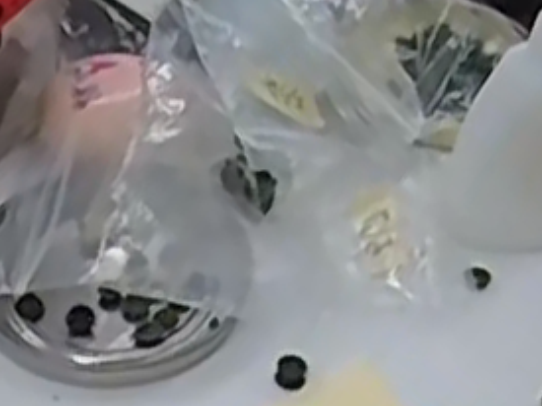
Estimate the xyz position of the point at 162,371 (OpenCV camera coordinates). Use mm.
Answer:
(-30, 46, 343)

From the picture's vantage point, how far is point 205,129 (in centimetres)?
36.5

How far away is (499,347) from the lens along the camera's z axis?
356mm

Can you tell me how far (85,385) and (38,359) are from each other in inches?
0.61

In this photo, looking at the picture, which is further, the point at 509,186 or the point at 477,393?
the point at 509,186

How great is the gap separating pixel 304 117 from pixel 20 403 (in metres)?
0.126

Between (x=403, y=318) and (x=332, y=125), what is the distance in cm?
7.1

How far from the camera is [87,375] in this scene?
34.0 centimetres

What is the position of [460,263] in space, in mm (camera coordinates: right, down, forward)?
(58, 18, 378)

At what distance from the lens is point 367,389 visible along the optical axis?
341mm

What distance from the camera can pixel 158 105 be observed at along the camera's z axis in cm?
35.5

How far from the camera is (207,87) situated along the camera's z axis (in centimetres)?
36.3

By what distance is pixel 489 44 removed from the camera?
0.455m

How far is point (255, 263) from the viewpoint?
0.368m

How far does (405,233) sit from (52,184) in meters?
0.107

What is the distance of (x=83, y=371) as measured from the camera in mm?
341

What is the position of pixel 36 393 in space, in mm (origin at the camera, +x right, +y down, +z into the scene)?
(-62, 51, 335)

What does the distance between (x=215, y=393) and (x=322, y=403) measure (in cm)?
2.9

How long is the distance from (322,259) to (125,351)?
0.221 ft
